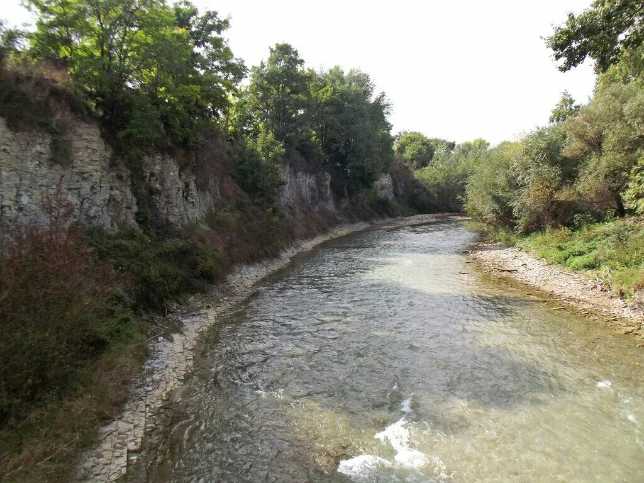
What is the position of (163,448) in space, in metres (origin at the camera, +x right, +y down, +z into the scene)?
(-2.99, 3.91, 7.22)

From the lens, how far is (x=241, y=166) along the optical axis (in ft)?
88.4

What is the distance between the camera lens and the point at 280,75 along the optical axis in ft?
118

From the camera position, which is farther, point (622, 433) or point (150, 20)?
point (150, 20)

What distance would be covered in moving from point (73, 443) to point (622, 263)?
18.3 m

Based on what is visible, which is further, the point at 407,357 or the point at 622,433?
the point at 407,357

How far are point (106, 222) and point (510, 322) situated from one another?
14877mm

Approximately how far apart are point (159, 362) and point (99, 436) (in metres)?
3.21

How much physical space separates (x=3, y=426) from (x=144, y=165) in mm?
12736

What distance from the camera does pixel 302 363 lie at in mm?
10594

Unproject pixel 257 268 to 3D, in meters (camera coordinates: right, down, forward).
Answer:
(-3.62, 1.54, 21.47)

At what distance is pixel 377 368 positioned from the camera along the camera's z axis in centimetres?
1024

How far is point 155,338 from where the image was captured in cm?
1146

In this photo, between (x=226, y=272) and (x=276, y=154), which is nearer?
(x=226, y=272)

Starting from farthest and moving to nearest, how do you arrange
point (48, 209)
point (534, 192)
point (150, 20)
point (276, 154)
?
1. point (276, 154)
2. point (534, 192)
3. point (150, 20)
4. point (48, 209)

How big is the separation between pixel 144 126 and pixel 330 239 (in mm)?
23574

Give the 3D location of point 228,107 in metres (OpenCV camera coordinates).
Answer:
(-5.19, -7.43, 21.28)

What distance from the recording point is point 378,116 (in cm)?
5388

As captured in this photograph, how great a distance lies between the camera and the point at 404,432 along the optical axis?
7621mm

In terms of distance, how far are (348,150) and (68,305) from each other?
41435 mm

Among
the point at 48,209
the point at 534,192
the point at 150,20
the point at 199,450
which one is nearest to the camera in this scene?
the point at 199,450

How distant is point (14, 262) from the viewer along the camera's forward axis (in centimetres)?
784

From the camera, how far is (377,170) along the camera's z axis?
5025 centimetres
